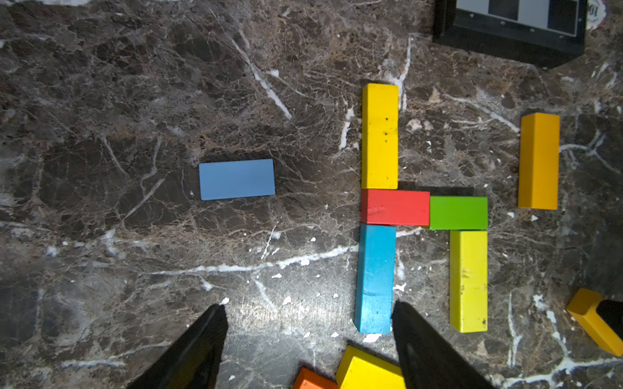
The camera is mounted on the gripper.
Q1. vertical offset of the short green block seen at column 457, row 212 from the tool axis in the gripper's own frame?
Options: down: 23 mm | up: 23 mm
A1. down: 23 mm

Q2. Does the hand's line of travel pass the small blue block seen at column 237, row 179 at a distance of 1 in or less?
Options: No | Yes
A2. No

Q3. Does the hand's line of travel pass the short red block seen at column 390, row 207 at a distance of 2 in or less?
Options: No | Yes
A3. No

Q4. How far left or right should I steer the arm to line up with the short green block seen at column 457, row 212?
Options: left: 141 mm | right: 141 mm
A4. right: 141 mm

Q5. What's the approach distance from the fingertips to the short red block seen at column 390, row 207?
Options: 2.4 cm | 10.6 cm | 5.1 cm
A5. 10.6 cm

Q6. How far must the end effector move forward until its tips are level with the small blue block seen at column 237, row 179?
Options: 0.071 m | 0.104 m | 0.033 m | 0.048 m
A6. 0.104 m

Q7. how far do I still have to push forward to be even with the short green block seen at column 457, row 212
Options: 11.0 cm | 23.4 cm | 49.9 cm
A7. 11.0 cm

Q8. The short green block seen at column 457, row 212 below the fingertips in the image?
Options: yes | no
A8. no

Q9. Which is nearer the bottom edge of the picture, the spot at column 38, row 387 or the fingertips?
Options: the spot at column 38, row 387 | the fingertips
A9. the spot at column 38, row 387

